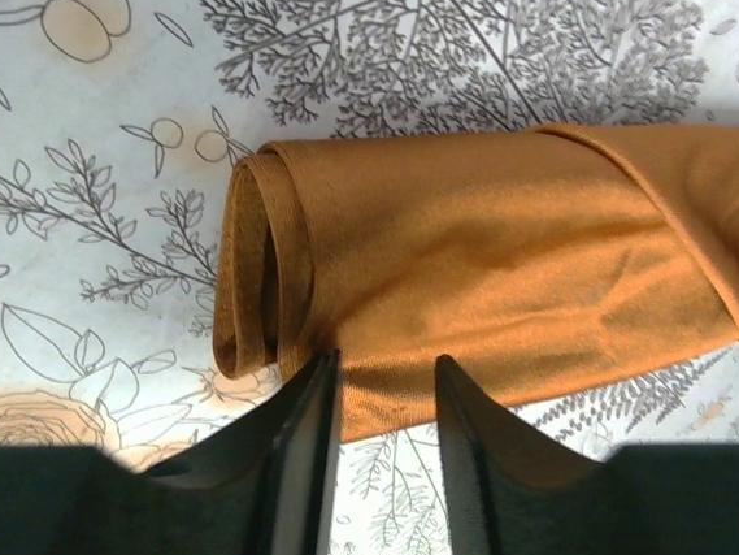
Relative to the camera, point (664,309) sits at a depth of 7.3in.
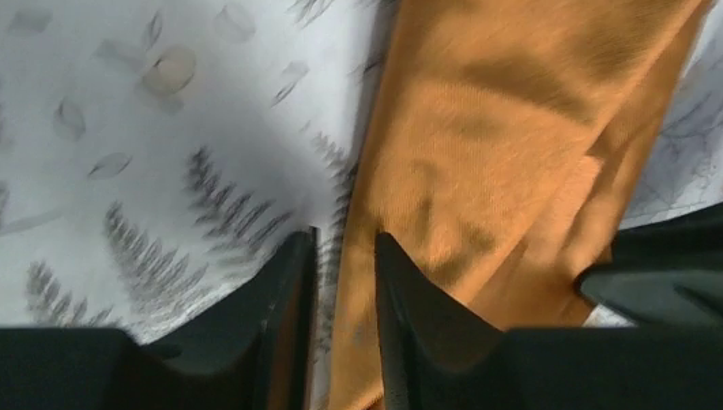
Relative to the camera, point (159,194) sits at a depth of 4.6in.
